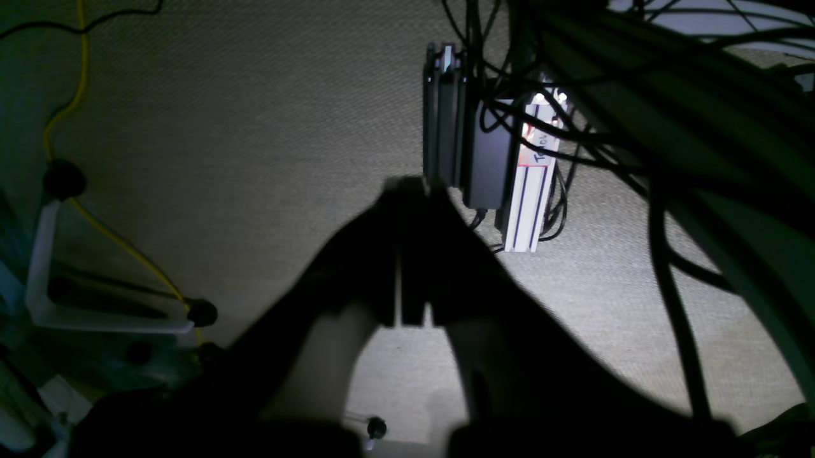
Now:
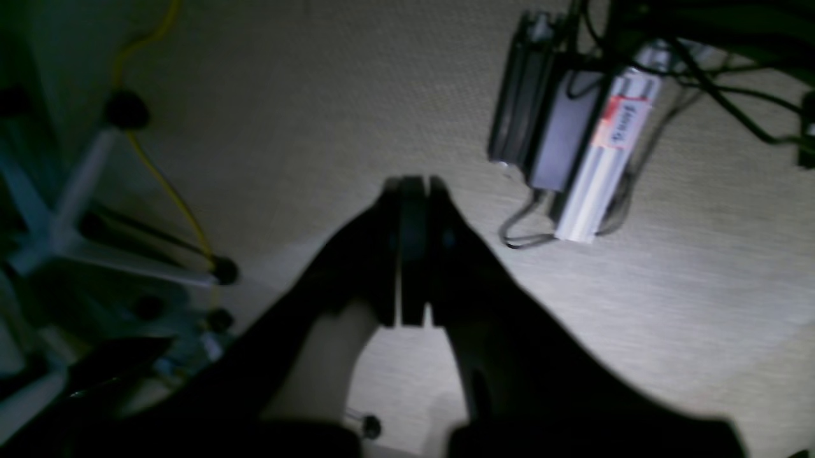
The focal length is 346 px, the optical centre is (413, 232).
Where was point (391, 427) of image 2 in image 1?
[395, 423]
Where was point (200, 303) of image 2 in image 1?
[186, 342]
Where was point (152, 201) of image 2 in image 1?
[115, 258]
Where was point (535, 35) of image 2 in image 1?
[444, 65]
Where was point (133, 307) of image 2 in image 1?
[123, 353]
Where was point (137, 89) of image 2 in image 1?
[70, 157]
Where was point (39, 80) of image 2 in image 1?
out of view
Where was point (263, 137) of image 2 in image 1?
[205, 187]
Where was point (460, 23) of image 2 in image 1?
[370, 59]
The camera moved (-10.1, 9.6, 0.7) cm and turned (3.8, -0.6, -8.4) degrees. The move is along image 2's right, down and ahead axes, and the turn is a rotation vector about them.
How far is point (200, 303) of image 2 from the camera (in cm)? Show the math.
Same point in image 1: (186, 342)
Lens distortion: small
Without the rotation = (186, 342) rotated by (-3.8, 0.6, 8.4) degrees = (171, 332)
Disparity in x = 171 - 200 = -29 px
Pixels from centre = 171 - 413 = -242 px
Depth = (focal length * move right - pixels from centre * move ahead) / disparity = (346 * (-10.1) - (-242) * 0.7) / (-29) = (-3494.6 - (-169.4)) / (-29) = -3325.2 / (-29) = 114.7 cm
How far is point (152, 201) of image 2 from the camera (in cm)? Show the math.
Same point in image 1: (115, 258)
Lens distortion: small
Without the rotation = (115, 258) rotated by (-3.8, 0.6, 8.4) degrees = (118, 237)
Disparity in y = 237 - 201 = 36 px
Pixels from centre = 237 - 232 = 5 px
Depth = (focal length * move down - pixels from centre * move ahead) / disparity = (346 * 9.6 - 5 * 0.7) / 36 = (3321.6 - 3.5) / 36 = 3318.1 / 36 = 92.2 cm
